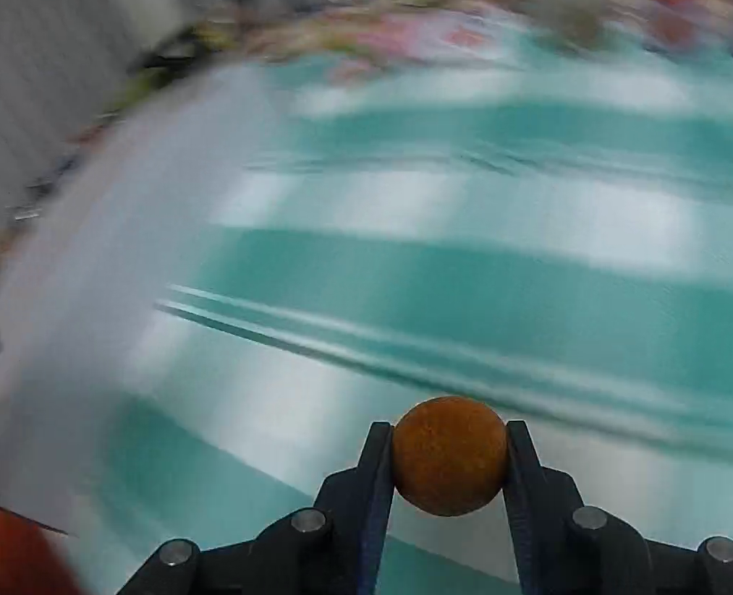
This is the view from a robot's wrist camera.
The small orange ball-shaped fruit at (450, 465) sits 9.8 cm from the camera.
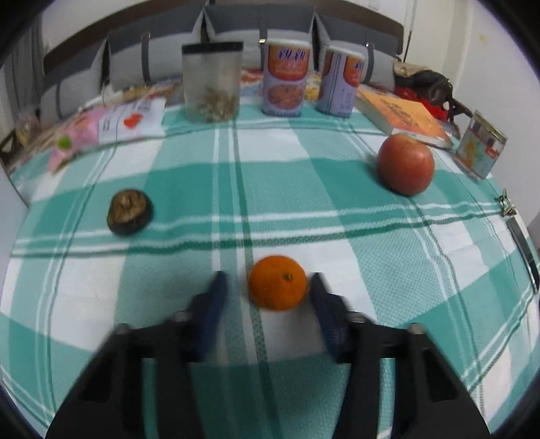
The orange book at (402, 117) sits 29.6 cm from the camera.
